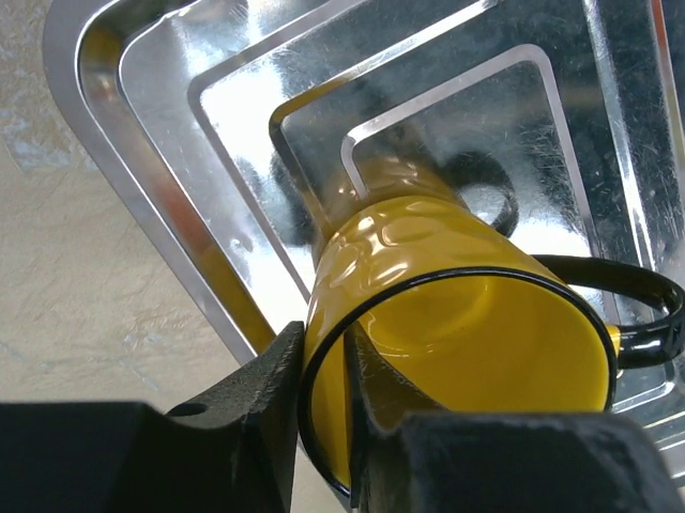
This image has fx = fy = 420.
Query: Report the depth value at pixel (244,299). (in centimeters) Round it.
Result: About 19 centimeters from the camera.
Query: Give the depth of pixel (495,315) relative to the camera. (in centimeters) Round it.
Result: That's 17 centimeters.
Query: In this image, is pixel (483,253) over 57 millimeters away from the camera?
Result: Yep
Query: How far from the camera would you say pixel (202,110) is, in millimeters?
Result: That's 162 millimeters.
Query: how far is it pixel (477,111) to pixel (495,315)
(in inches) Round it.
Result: I'd say 3 inches.
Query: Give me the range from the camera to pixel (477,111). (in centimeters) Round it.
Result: Somewhere near 17 centimeters.
